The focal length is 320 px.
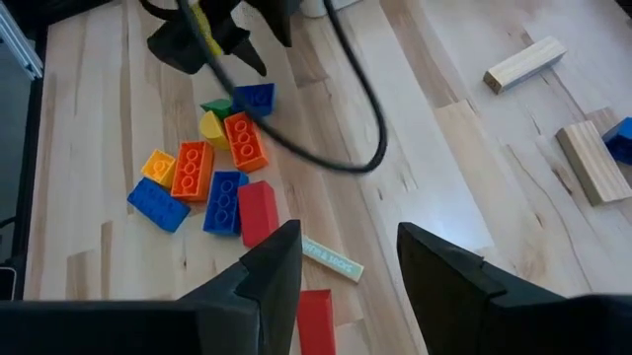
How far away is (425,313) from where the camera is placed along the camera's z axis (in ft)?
0.278

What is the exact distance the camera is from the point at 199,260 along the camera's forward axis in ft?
1.087

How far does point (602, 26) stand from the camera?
33.6 cm

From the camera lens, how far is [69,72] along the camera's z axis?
18.64 inches

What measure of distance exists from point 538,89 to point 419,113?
12.2cm

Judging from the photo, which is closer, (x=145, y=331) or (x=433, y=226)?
(x=145, y=331)

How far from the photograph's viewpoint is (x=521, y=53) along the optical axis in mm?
327

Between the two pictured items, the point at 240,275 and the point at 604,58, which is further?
the point at 604,58

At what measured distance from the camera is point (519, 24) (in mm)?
356

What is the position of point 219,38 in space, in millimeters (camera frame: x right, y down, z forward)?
(-84, -117, 266)

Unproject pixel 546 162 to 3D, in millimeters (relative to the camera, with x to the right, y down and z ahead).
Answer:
(213, -17, 300)

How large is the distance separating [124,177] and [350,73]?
0.298 meters

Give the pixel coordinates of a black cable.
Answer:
(381,134)

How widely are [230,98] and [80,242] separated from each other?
241mm

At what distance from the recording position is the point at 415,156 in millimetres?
327

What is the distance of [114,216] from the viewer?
0.370 meters

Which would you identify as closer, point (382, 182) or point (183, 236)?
point (382, 182)

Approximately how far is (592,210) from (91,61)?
0.642 metres
